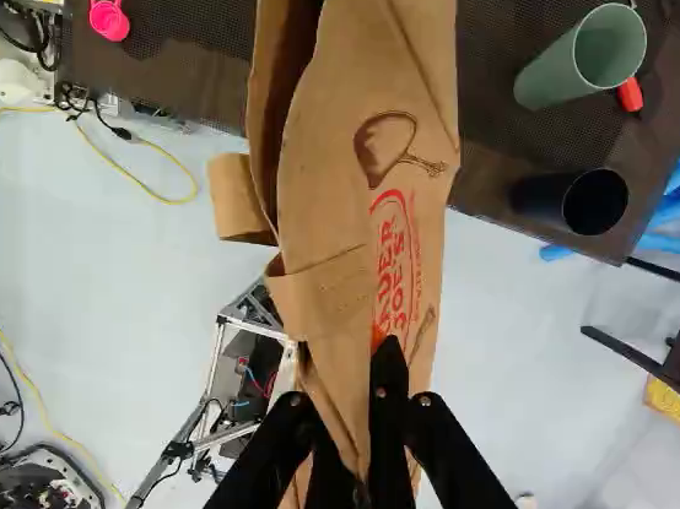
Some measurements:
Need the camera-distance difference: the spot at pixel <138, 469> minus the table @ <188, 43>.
107.1 centimetres
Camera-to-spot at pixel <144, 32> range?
51.9 centimetres
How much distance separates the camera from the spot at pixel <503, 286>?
121.8 centimetres
